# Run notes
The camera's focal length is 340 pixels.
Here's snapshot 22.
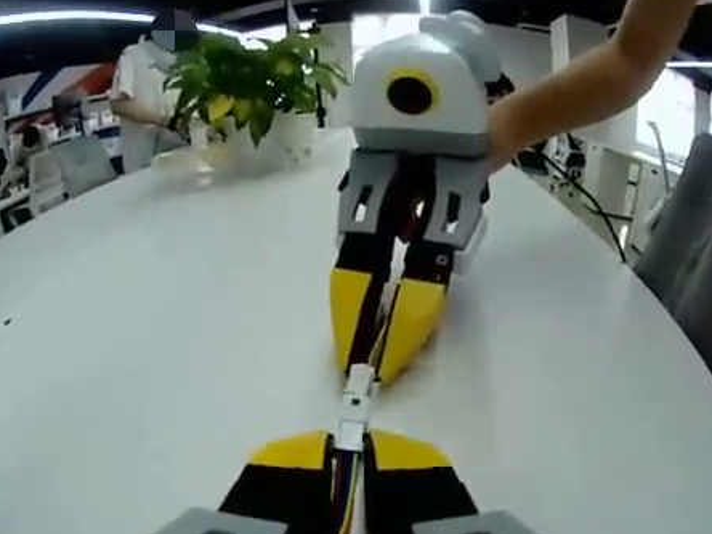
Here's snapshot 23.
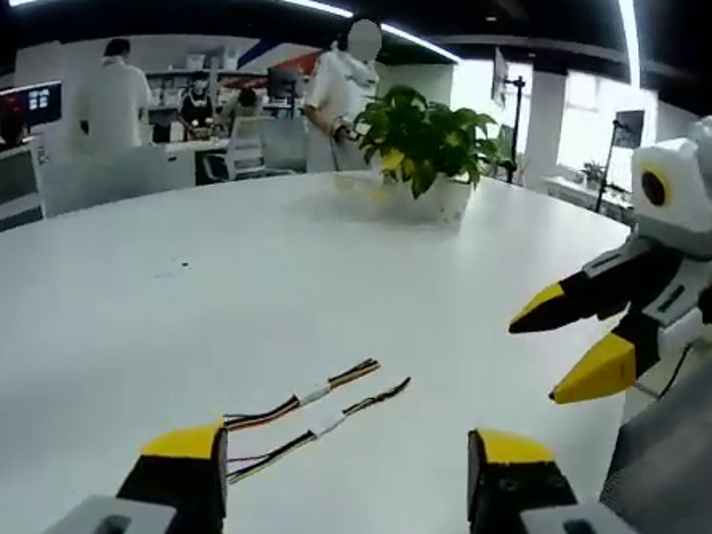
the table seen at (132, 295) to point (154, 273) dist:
7.4 cm
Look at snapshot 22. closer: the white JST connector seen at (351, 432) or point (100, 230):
the white JST connector seen at (351, 432)
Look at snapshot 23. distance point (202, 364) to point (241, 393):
5.8 cm
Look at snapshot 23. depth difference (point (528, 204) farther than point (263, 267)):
77.3 cm
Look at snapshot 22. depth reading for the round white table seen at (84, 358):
17.1 cm
